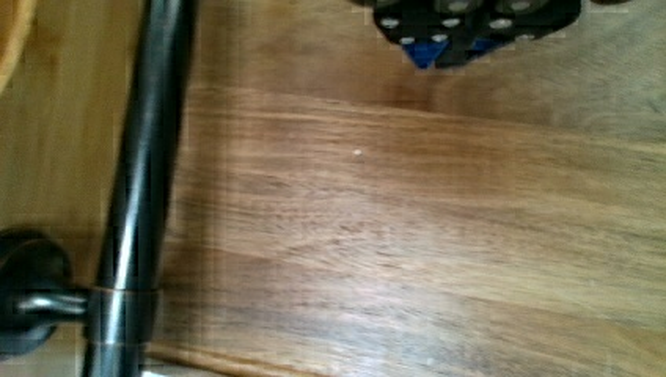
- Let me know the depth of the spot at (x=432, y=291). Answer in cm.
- Somewhere near 23.2 centimetres.
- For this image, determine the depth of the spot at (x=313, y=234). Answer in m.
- The spot at (x=313, y=234) sits about 0.244 metres away.
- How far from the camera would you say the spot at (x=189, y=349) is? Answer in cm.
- Approximately 24.3 centimetres.
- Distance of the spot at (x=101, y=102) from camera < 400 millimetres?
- Yes.
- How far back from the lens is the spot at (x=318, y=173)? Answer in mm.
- It's 248 millimetres away.
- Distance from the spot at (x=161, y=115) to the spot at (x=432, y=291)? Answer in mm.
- approx 144 millimetres
